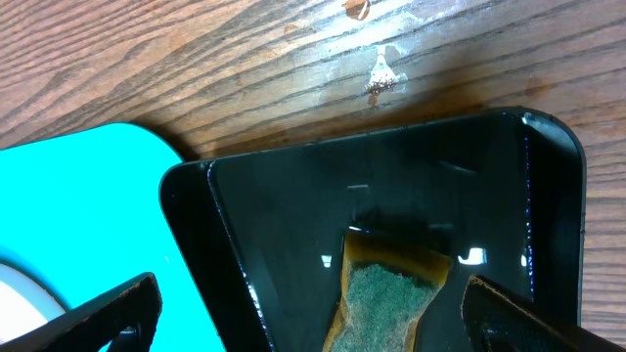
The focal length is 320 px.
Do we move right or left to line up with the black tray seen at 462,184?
I'd say right.
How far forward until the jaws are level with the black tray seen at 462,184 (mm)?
69 mm forward.
